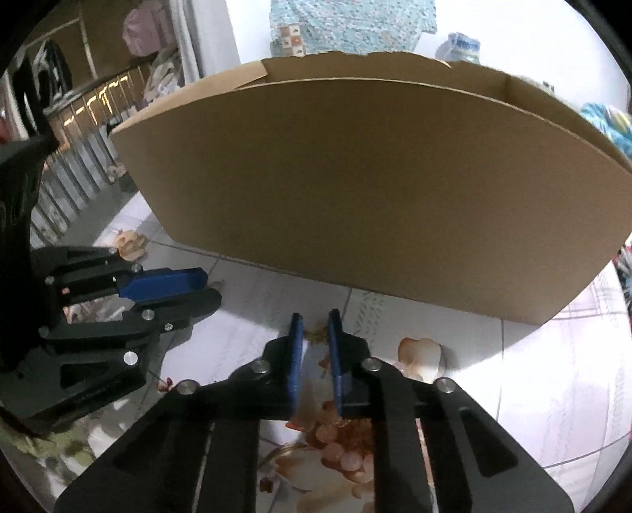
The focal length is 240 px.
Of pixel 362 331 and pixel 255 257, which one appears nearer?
pixel 362 331

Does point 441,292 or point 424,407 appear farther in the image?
point 441,292

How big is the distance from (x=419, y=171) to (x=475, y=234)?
34mm

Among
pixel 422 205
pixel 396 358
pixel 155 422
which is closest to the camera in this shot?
pixel 155 422

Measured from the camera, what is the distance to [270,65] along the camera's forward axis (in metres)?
0.219

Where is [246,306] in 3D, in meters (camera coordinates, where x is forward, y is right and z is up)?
(0.142, -0.040, -0.028)

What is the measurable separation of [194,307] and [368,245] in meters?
0.097

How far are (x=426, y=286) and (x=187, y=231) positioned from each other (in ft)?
0.527

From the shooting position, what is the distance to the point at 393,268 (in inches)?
4.35

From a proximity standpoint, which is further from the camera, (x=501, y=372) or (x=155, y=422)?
(x=501, y=372)

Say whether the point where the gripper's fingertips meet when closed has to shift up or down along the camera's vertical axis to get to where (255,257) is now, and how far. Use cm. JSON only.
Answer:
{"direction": "up", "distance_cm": 3.9}

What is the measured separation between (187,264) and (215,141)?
0.117m

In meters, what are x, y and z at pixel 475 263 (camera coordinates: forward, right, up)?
(0.086, 0.068, -0.001)

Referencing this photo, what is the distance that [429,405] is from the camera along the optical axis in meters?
0.063

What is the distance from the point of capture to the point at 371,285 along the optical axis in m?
0.131

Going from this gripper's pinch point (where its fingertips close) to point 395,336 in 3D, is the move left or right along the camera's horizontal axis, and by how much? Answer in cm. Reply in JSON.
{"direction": "right", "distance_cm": 4.2}

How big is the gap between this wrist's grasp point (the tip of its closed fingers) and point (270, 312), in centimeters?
2.8

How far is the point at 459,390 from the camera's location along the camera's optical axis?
2.47 inches

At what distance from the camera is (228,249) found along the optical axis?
0.520ft

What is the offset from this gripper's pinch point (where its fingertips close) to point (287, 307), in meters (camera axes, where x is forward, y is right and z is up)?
(0.009, -0.016, 0.010)

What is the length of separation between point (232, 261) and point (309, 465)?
0.137 meters

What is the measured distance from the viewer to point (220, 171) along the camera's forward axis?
97 millimetres

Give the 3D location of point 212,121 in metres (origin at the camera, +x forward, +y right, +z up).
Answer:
(0.074, -0.037, 0.052)

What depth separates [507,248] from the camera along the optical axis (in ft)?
0.237

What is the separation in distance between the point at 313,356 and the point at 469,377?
8.5 cm

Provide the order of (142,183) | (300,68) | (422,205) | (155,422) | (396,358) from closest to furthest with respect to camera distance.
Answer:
(155,422) < (422,205) < (396,358) < (142,183) < (300,68)

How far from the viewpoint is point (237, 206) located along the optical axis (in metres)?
0.114
